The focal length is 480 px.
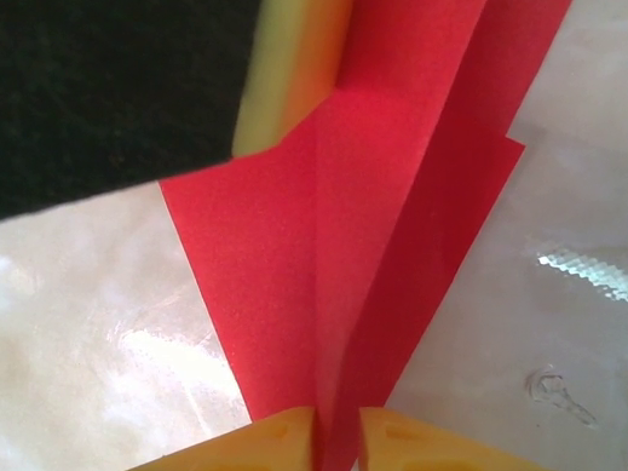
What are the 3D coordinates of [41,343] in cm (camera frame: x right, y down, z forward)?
(-6.5, 2.6, 11.6)

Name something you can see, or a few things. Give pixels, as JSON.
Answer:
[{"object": "paper", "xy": [349, 257]}]

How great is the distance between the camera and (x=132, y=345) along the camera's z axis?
10.9 cm

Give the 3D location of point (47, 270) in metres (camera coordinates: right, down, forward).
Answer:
(-0.062, 0.008, 0.113)

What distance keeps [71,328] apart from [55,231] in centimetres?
2.3

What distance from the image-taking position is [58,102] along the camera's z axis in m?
0.029

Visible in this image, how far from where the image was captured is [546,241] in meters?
0.085

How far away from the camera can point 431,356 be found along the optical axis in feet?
0.303

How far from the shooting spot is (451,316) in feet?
0.298

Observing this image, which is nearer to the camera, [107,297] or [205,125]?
[205,125]

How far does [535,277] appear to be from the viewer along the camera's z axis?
86 mm

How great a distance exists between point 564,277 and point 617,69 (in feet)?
0.123

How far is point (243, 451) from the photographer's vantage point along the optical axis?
7.1cm

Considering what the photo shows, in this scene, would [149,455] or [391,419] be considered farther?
[149,455]

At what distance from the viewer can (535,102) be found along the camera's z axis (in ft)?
0.275

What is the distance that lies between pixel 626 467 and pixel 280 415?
66 millimetres

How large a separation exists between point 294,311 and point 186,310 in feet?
0.080
